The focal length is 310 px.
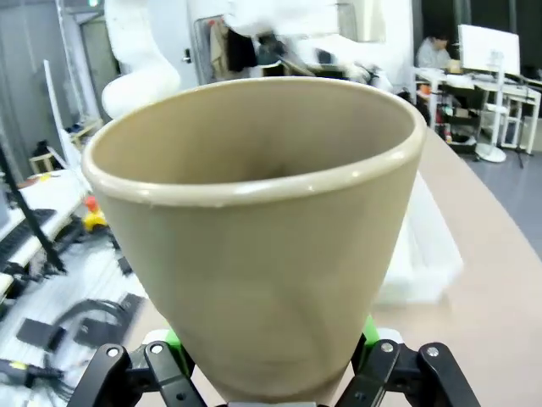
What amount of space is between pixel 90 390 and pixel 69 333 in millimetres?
601

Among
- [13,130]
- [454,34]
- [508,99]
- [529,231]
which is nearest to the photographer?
[529,231]

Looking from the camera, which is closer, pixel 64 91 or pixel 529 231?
pixel 529 231

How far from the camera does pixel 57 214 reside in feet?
2.632

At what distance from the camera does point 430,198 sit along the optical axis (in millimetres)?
365

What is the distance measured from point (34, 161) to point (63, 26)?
151.1 centimetres

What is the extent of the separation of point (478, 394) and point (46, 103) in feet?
11.100

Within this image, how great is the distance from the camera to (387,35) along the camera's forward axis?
308.9 cm

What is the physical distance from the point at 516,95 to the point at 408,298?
293.8 cm

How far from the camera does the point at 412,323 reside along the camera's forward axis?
0.316m

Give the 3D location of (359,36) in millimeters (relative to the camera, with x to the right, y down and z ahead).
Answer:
(1054, -2114, 3174)

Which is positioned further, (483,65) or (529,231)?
(483,65)

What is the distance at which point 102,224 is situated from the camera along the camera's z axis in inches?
30.20

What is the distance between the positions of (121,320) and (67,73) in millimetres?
3221

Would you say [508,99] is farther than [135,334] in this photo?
Yes

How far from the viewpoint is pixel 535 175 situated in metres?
1.980

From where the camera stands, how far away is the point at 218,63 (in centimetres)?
339.0

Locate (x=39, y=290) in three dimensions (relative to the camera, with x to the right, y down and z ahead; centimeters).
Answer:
(-59.7, 19.8, 61.3)

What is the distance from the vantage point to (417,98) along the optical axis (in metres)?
2.685

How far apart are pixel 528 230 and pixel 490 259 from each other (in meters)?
1.729

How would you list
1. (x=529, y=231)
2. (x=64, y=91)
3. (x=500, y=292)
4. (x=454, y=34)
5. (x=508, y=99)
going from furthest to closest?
(x=454, y=34), (x=64, y=91), (x=508, y=99), (x=529, y=231), (x=500, y=292)

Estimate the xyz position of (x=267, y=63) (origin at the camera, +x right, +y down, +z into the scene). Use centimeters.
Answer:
(-4.7, -155.9, 294.6)

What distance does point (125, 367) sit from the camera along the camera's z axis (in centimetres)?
8.7
